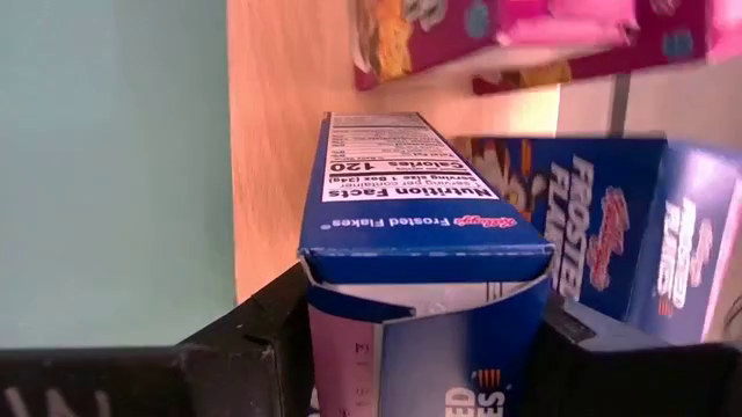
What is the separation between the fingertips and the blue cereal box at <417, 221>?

1.6in

